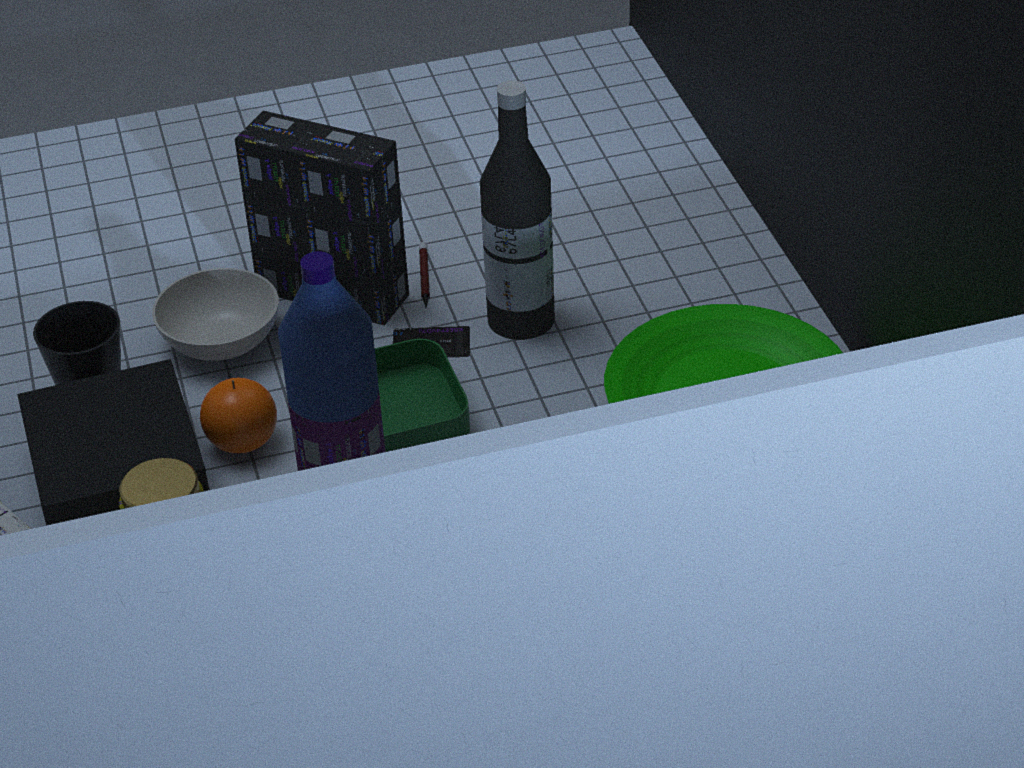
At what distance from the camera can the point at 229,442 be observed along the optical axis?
204.5 centimetres

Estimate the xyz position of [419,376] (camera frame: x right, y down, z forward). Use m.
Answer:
(-0.100, -0.008, 2.164)

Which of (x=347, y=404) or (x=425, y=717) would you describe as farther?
(x=347, y=404)

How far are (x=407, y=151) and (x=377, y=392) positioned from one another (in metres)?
0.676

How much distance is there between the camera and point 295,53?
4.367 meters

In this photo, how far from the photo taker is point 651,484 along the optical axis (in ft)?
4.023

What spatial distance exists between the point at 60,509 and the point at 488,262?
0.535 metres

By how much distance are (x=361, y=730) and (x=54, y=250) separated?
1.231m

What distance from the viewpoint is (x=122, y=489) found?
187.5cm

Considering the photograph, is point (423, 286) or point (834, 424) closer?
point (834, 424)

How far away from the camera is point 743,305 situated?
2204mm

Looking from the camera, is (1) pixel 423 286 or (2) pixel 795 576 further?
(1) pixel 423 286

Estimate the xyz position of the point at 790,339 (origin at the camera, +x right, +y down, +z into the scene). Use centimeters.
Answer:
(30.3, -4.8, 217.1)

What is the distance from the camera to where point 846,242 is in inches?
83.38

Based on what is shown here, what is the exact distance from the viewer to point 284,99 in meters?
2.614

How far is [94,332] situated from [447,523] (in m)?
1.055

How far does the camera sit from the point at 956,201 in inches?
72.04
